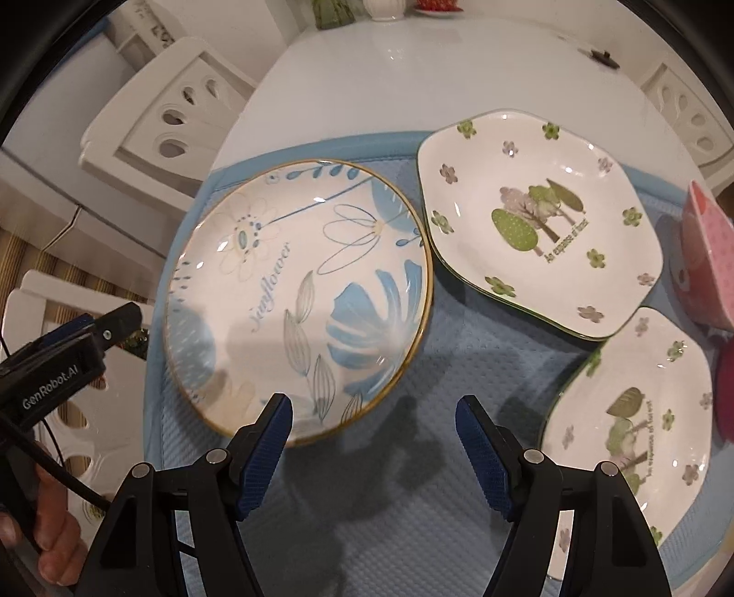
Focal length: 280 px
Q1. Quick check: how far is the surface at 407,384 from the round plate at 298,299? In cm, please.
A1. 9 cm.

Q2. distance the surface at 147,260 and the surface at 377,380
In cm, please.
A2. 92 cm.

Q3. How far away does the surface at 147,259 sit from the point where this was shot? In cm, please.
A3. 68 cm.

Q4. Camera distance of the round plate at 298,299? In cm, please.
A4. 18 cm.

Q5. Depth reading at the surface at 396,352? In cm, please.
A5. 15 cm.

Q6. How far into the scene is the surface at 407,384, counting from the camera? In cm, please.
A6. 16 cm.

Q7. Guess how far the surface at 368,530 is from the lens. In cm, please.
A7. 15 cm.

